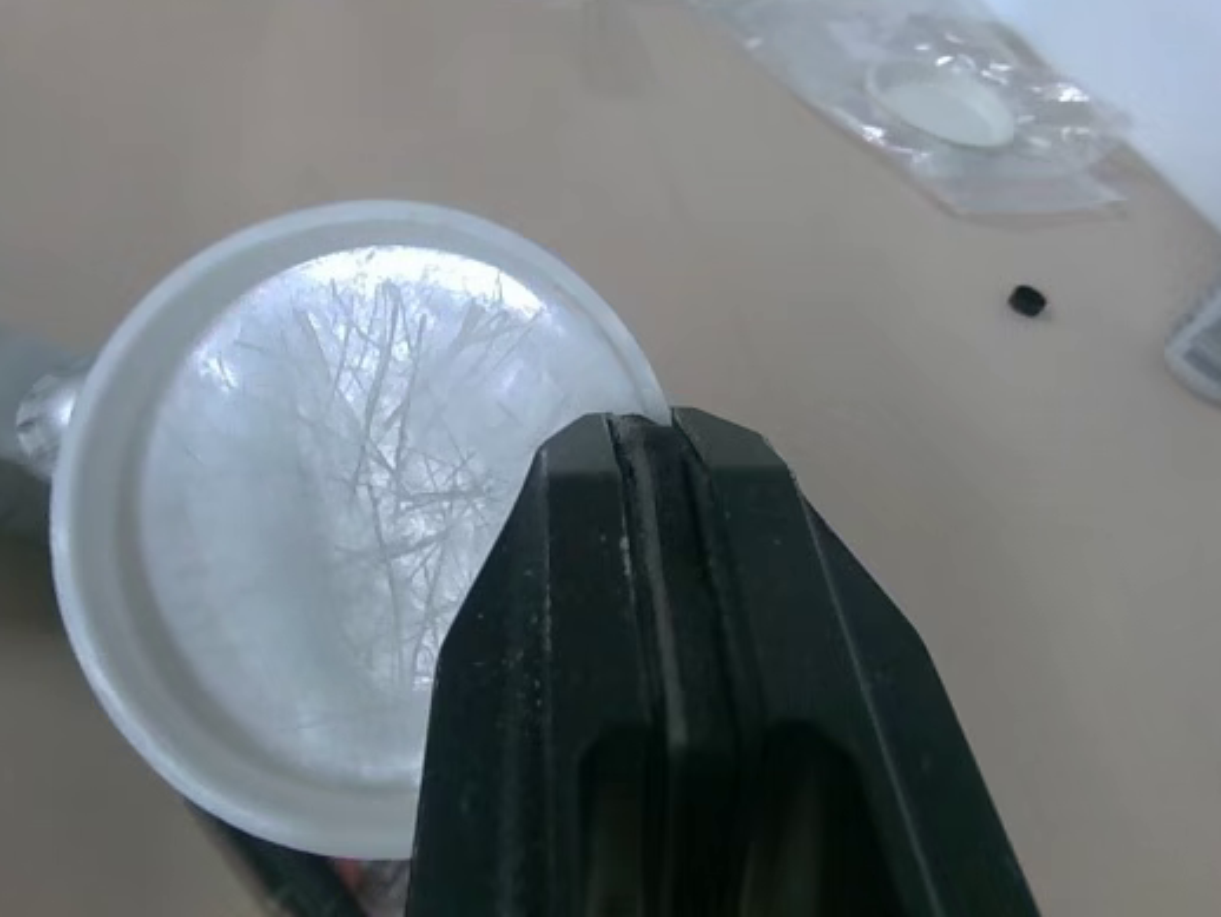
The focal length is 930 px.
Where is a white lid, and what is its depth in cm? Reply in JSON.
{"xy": [312, 423], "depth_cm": 11.3}
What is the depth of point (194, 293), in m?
0.113
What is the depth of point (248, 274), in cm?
11.5
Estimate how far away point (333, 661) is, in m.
0.106
